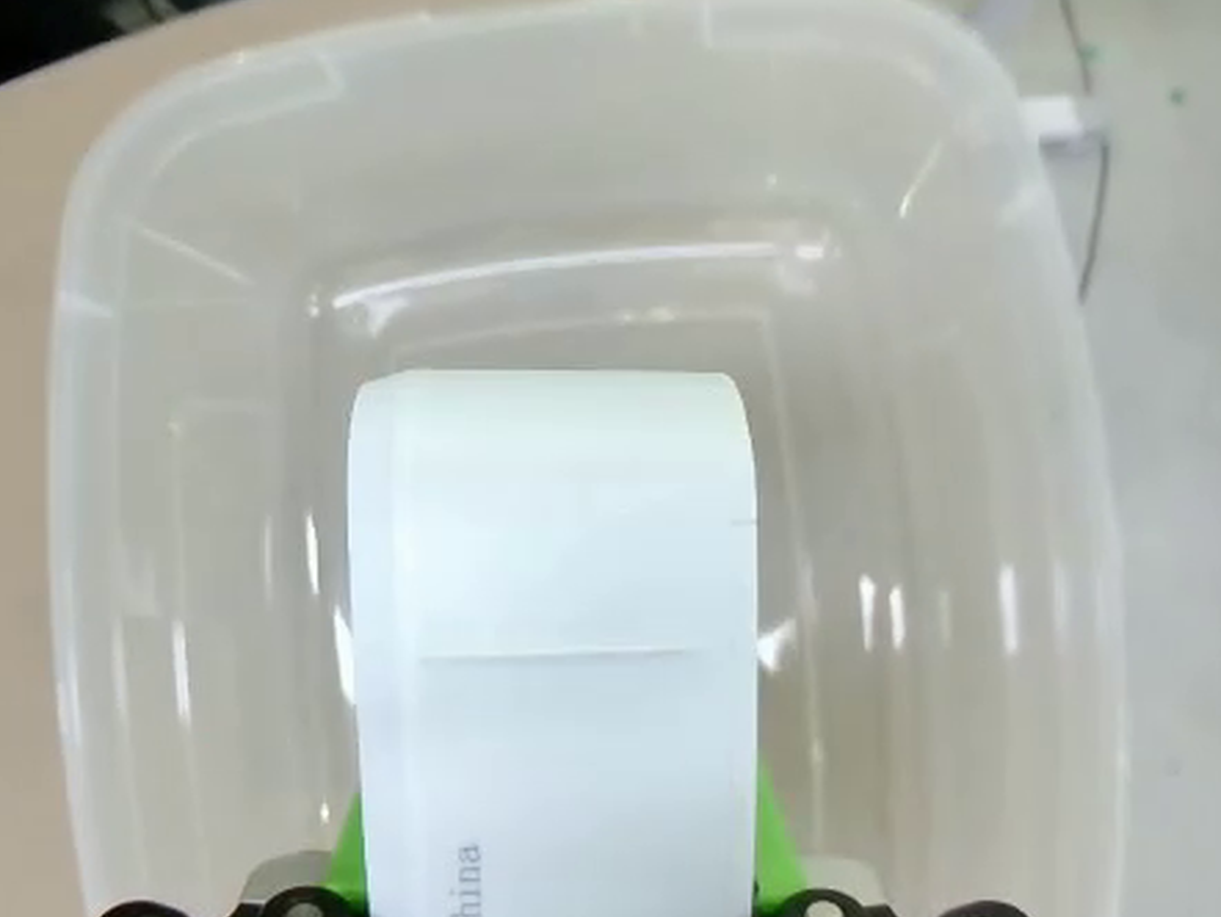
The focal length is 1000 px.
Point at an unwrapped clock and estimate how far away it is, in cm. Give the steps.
Pixel: (556, 736)
Edge pixels: (357, 755), (758, 755)
Size in the image = 758 - 357 = 401 px
Actual size ~ 4.3 cm
Depth = focal length * actual size / size in the image = 1000 * 4.3 / 401 = 10.7 cm
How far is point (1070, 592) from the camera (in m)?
0.169
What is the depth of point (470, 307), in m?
0.292
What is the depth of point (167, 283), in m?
0.228
